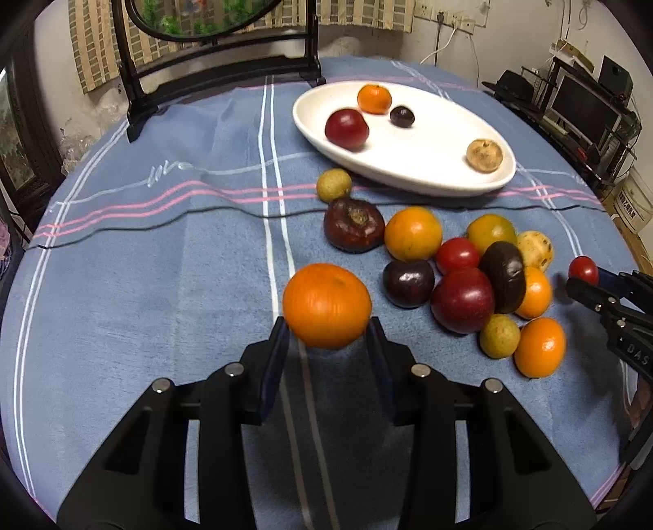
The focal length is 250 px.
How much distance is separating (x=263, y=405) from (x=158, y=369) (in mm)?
99

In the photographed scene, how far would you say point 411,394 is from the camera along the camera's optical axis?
0.226 ft

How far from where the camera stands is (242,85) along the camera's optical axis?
0.38 meters

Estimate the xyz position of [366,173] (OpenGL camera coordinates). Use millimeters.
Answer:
(31, 66, -183)

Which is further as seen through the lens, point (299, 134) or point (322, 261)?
point (299, 134)

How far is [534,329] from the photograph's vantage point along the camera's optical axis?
0.11 m

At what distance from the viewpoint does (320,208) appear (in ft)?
0.62

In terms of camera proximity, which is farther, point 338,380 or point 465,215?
point 465,215

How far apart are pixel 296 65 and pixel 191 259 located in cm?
40.1

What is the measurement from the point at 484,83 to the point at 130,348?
4.892 ft

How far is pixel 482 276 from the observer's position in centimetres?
11.9

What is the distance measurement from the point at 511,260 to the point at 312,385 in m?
0.13

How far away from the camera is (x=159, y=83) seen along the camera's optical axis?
2.325 feet

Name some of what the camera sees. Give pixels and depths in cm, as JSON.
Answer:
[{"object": "black framed stand", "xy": [220, 73], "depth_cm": 32.7}, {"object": "white oval plate", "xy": [429, 171], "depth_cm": 21.6}, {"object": "red plum", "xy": [346, 127], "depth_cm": 20.1}, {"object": "dark plum", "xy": [402, 116], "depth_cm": 25.3}, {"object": "brown fruit", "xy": [484, 155], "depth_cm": 20.2}]

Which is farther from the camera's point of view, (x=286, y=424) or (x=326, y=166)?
(x=326, y=166)

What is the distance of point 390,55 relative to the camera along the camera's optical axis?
815 millimetres

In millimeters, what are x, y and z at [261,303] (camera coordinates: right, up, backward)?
(-39, -27, -145)

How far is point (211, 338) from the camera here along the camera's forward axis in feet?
0.43
